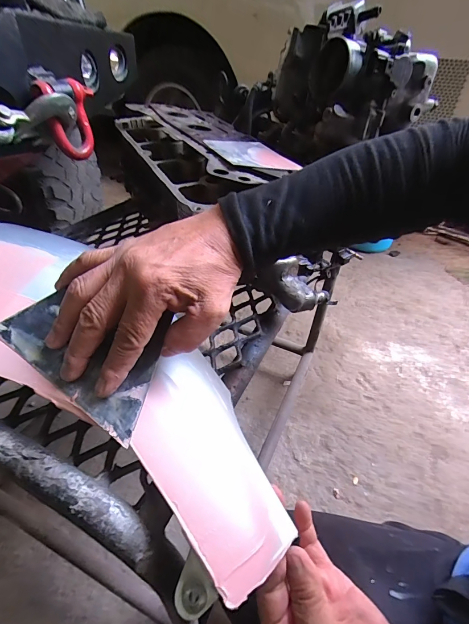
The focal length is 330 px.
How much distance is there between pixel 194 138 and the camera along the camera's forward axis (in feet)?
1.433

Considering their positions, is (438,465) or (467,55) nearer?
(438,465)

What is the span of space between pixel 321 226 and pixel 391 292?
1230 millimetres

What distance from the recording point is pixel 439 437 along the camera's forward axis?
2.707ft

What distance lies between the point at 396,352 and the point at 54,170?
119.8 centimetres

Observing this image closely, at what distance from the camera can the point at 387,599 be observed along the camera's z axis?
0.353 meters

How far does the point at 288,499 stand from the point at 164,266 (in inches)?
25.37

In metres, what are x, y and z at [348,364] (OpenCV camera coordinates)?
(0.346, 0.158, 1.010)

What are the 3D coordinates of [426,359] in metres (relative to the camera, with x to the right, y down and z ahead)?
(0.607, 0.150, 1.052)

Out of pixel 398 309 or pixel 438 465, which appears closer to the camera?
pixel 438 465

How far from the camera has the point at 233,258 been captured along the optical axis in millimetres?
250

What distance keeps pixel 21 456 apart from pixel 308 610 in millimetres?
214

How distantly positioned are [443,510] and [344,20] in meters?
0.880

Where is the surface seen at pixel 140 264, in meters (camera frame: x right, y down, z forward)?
(-0.061, -0.031, 0.217)

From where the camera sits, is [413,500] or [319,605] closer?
[319,605]

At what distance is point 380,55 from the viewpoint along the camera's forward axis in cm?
36.8

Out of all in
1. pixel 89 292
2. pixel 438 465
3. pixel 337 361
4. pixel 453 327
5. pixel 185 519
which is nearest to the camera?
pixel 185 519

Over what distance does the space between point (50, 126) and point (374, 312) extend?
113.3 centimetres

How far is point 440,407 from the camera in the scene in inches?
35.69

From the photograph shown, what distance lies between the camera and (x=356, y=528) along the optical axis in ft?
1.395

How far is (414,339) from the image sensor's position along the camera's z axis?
3.694 feet

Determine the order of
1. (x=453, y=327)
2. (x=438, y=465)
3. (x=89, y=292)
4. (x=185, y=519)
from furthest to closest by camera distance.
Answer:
(x=453, y=327) > (x=438, y=465) > (x=89, y=292) > (x=185, y=519)

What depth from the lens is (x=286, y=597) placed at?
22.5cm
